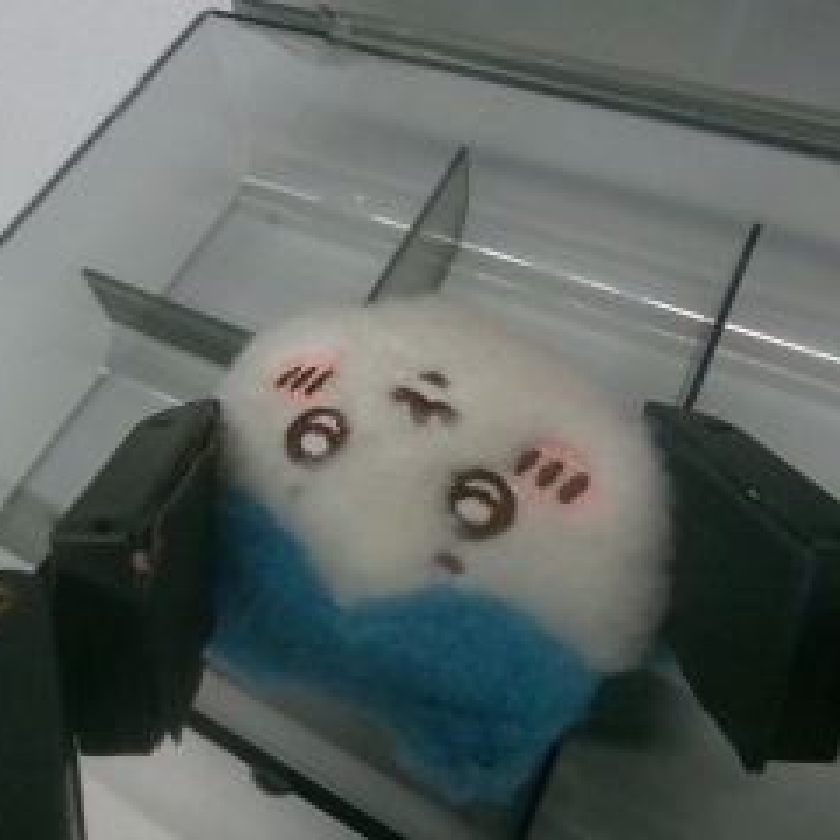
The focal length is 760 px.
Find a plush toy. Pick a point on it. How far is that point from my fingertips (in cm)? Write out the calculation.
Where the fingertips would meet: pixel (412, 464), depth ≈ 11.2 cm
Plush toy: pixel (442, 512), depth ≈ 7.2 cm
Ahead = object depth - fingertip depth = 7.2 - 11.2 = -4.0 cm
Right of the fingertips ≈ 0.0 cm
Down from the fingertips ≈ 0.2 cm
Straight-line distance = √(ahead² + right² + down²) = √((-4.0)² + 0.0² + 0.2²) = 4.0 cm
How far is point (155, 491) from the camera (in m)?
0.072
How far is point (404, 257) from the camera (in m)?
0.152
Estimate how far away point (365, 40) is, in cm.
15.3
